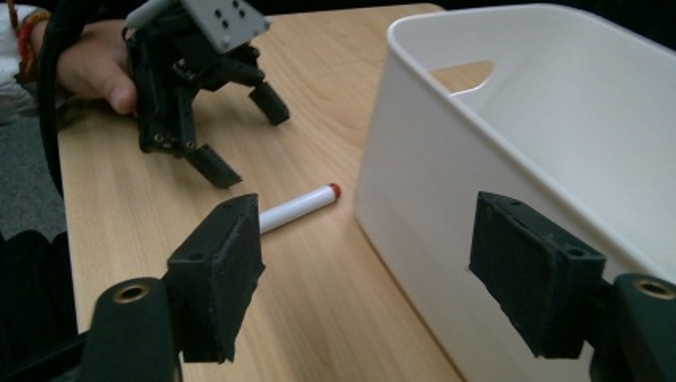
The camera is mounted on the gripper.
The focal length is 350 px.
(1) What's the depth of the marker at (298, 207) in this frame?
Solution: Around 26.6 cm.
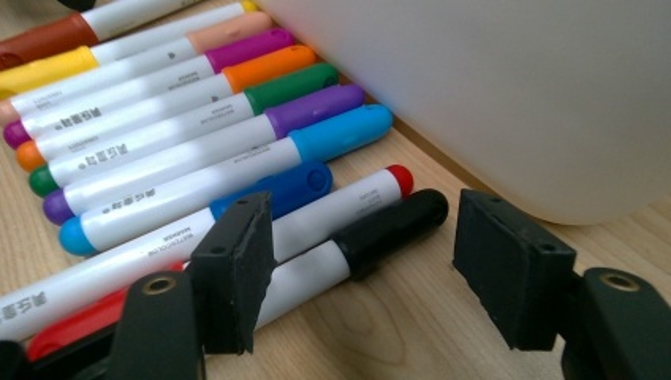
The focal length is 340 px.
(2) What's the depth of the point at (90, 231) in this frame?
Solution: Around 11.8 cm.
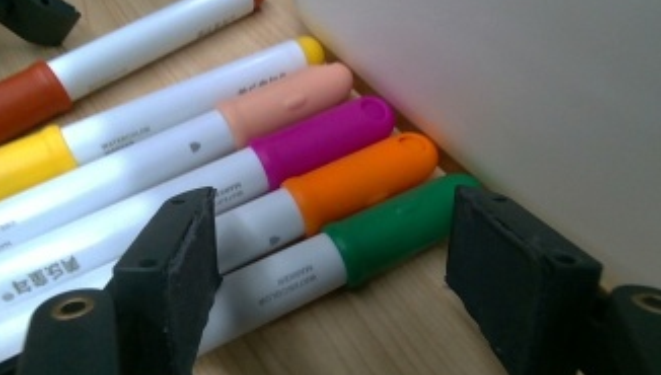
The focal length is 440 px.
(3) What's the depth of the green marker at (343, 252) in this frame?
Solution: Around 10.9 cm.
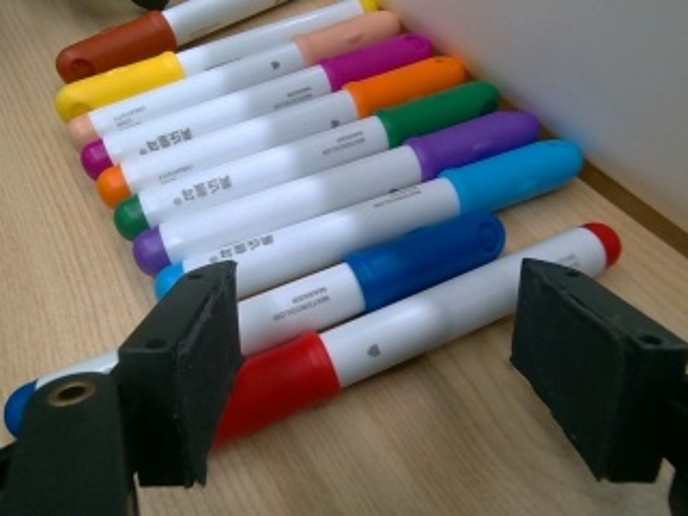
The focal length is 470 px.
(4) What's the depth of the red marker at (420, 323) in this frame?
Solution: Around 11.8 cm.
